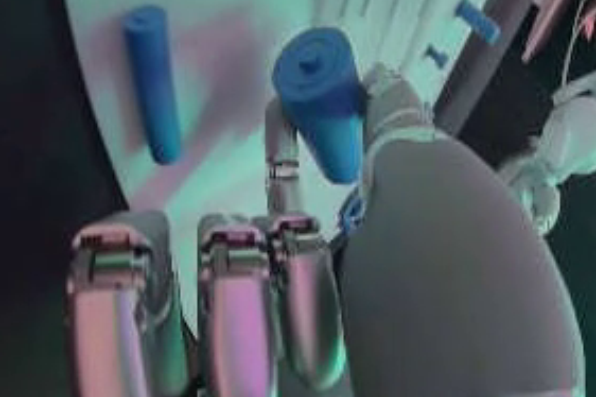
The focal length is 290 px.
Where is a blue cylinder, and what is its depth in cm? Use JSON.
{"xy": [147, 37], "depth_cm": 6.9}
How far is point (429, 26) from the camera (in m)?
0.217
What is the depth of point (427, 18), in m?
0.209
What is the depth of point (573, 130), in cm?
32.3
